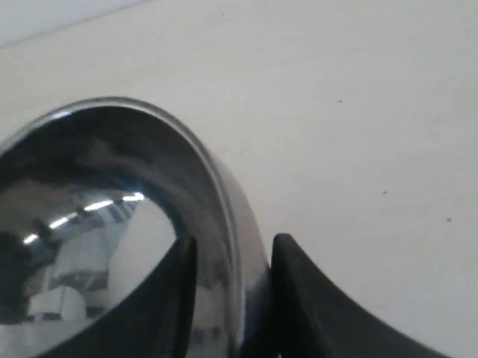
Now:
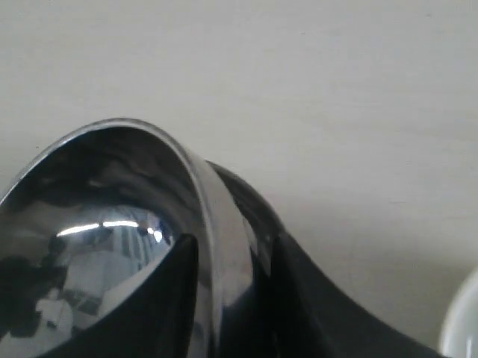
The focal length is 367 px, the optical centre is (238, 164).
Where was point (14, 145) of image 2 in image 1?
out of view
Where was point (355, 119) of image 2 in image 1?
out of view
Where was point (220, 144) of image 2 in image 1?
out of view
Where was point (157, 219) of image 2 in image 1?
moved
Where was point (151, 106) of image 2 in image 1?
out of view
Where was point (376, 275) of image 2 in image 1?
out of view
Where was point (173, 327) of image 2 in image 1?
on the gripper
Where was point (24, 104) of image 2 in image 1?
out of view
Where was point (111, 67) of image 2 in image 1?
out of view
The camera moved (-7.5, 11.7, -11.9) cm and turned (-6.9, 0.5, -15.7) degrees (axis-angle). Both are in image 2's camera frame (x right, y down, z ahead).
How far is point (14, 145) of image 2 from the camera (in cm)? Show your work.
In image 1: out of view, so can't triangulate
Depth ~ 29.9 cm
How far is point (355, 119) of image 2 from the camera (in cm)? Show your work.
In image 1: out of view, so can't triangulate
Depth ~ 24.6 cm
